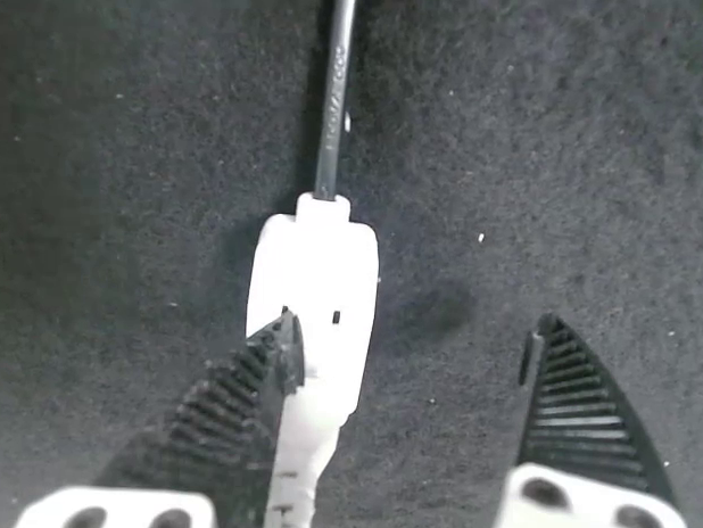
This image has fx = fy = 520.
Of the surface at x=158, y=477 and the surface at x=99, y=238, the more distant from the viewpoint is the surface at x=99, y=238.
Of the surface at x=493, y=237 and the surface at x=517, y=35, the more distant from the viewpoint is the surface at x=493, y=237.
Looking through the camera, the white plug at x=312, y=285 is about 12 centimetres away.
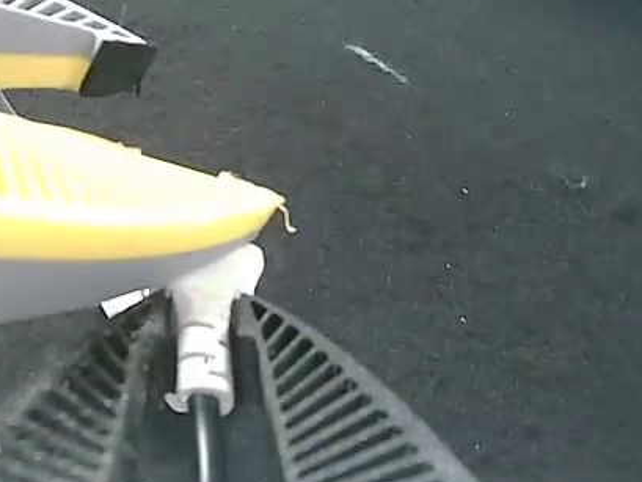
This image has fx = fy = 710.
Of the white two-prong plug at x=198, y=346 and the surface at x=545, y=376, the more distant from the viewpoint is the surface at x=545, y=376.
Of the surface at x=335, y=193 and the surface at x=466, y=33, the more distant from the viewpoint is the surface at x=466, y=33.
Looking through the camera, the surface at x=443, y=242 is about 28 centimetres away.
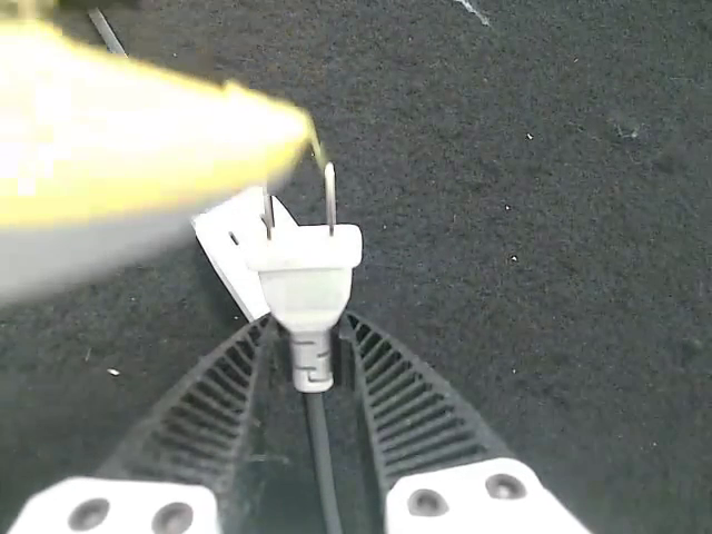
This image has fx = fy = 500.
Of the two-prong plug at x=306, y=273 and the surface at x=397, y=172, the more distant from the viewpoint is the surface at x=397, y=172.
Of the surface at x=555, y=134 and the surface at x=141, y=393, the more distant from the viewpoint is the surface at x=555, y=134.
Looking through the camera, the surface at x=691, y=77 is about 27 centimetres away.
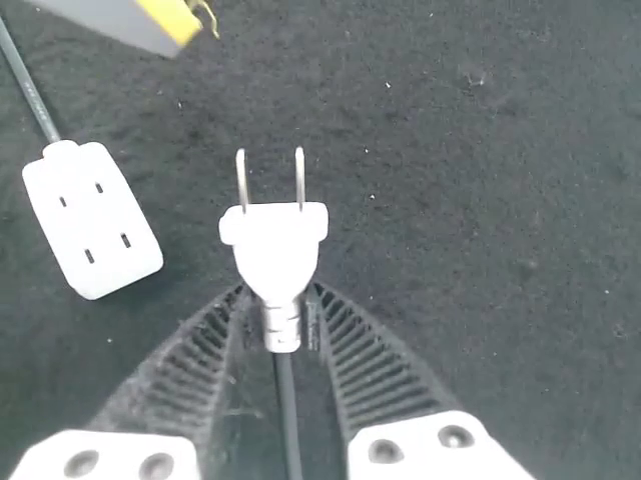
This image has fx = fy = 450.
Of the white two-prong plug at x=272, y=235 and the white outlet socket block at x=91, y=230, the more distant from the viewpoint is the white outlet socket block.
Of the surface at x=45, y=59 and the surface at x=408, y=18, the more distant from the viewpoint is the surface at x=408, y=18.
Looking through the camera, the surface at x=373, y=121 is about 22 centimetres away.
